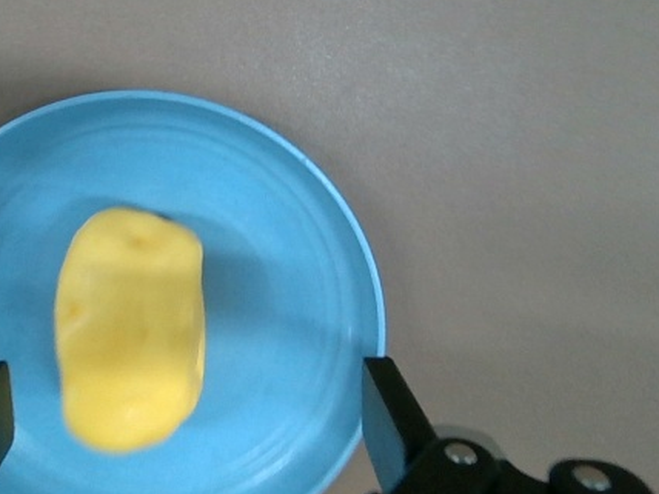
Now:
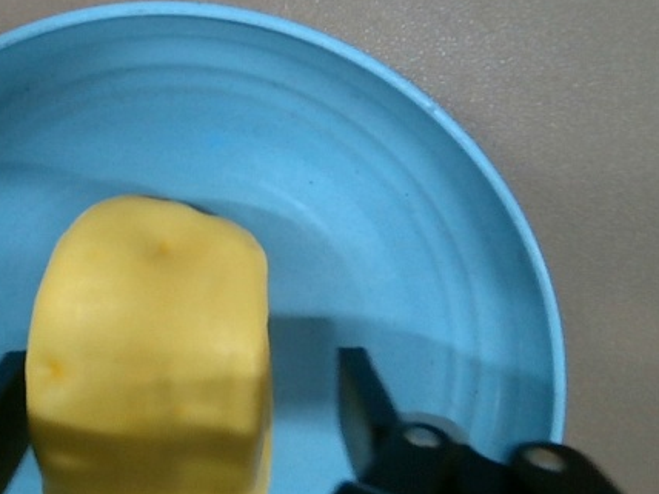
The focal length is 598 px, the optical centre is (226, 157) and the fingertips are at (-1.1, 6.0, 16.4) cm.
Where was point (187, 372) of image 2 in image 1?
[151, 311]
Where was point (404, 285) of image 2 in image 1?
[293, 266]
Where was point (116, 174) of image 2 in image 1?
[112, 191]
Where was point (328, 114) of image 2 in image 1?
[247, 159]
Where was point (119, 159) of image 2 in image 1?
[114, 182]
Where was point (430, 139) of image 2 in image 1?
[308, 179]
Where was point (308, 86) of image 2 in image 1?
[234, 142]
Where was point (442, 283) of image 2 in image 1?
[317, 267]
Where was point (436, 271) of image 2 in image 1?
[314, 259]
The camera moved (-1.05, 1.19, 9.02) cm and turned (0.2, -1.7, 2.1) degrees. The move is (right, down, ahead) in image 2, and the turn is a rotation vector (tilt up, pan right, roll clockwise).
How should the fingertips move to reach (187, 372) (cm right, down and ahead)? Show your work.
In image 1: (151, 311)
Lens distortion: small
With the camera's turn undone = (151, 311) rotated by (-0.2, 1.7, -2.1) degrees = (175, 315)
Disparity in y = 315 - 372 = -57 px
Pixels from centre = 315 - 157 = 158 px
Depth = (focal length * move down - pixels from centre * move ahead) / disparity = (598 * 1.19 - 158 * 9.02) / (-57) = (711.62 - 1425.16) / (-57) = -713.54 / (-57) = 12.5 cm
Right of the camera = (x - centre x) * depth / focal length = (187 - 226) * 12.5 / 598 = -0.8 cm
Down from the camera = (y - centre y) * depth / focal length = (372 - 157) * 12.5 / 598 = 4.5 cm
From the fingertips = (right, down, depth) - fingertips = (-0.8, 4.5, 12.5) - (-1.1, 6.0, 16.4) = (0.3, -1.5, -3.9) cm
Is that point where the fingertips would close? no
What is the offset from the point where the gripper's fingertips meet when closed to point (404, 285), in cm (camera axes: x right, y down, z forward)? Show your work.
In image 1: (293, 266)
Lens distortion: small
With the camera's turn undone = (293, 266) rotated by (-0.2, 1.7, -2.1) degrees = (315, 266)
Disparity in x = 315 - 404 = -89 px
Pixels from centre = 315 - 226 = 89 px
Depth = (focal length * move right - pixels from centre * move ahead) / disparity = (598 * (-1.05) - 89 * 9.02) / (-89) = (-627.9 - 802.78) / (-89) = -1430.68 / (-89) = 16.1 cm
Right of the camera = (x - centre x) * depth / focal length = (404 - 226) * 16.1 / 598 = 4.8 cm
Down from the camera = (y - centre y) * depth / focal length = (285 - 157) * 16.1 / 598 = 3.4 cm
From the fingertips = (right, down, depth) - fingertips = (4.8, 3.4, 16.1) - (-1.1, 6.0, 16.4) = (5.9, -2.6, -0.3) cm
Is that point where the fingertips would close? no
